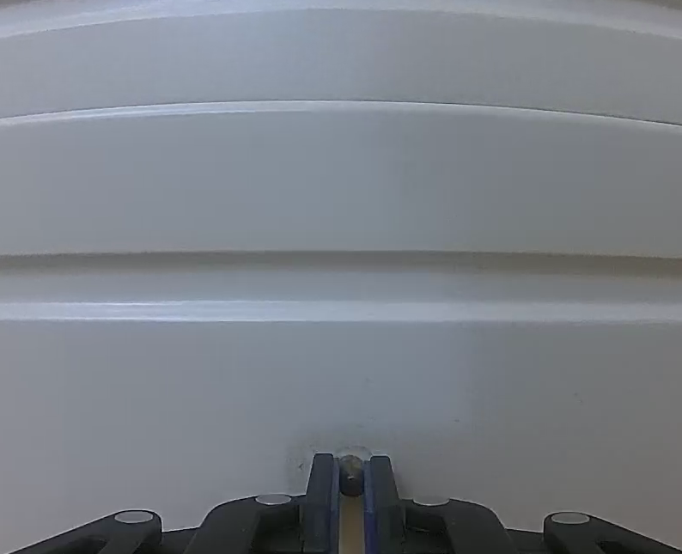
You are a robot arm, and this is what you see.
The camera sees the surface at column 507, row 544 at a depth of 0.090 m.
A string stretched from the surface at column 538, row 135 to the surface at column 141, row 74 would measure 0.137 m.
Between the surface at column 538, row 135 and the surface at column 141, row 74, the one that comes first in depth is the surface at column 538, row 135.
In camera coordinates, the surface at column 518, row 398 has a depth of 0.157 m.
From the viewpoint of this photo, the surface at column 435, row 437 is 0.159 m away.
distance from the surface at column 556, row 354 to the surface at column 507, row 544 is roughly 0.074 m
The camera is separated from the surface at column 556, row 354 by 0.154 m.
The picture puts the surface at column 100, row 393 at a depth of 0.154 m.
